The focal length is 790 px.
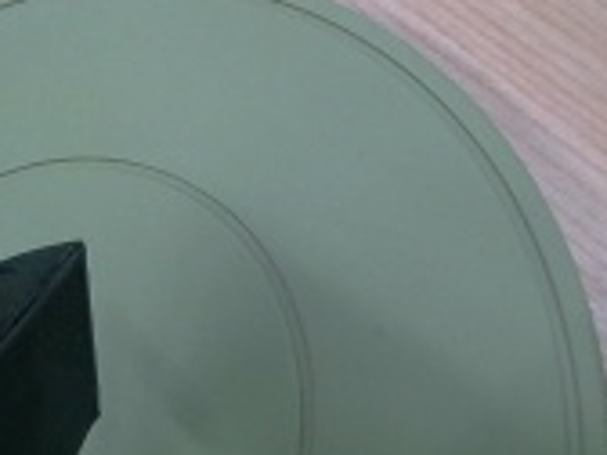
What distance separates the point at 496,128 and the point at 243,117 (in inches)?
1.58

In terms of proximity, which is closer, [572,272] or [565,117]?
[572,272]

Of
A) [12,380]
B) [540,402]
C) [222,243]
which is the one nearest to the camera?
[12,380]

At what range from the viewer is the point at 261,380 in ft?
0.37

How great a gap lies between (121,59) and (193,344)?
52mm

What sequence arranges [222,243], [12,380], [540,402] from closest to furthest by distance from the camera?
[12,380], [540,402], [222,243]

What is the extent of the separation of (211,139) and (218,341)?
0.03 m

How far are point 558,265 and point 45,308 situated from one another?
0.07 metres

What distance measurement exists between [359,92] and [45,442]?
7.2 centimetres

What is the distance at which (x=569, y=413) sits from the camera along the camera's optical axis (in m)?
0.10

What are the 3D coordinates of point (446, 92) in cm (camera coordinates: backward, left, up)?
(-12.2, -2.2, 2.1)

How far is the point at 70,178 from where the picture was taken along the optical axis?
0.407 ft

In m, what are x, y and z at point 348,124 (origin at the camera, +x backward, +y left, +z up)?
(-0.123, -0.007, 0.016)

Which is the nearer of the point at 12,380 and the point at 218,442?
the point at 12,380

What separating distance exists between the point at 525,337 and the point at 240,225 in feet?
0.15

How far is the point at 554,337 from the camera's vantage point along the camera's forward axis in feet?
0.33

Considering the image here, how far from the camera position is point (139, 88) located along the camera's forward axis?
133mm

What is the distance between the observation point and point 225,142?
0.13 m

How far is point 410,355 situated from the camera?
4.27 inches

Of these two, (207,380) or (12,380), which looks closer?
(12,380)

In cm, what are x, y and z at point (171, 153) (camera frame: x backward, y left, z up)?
(-12.8, 2.1, 1.2)

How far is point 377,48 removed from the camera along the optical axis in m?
0.13

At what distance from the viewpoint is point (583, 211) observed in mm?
123
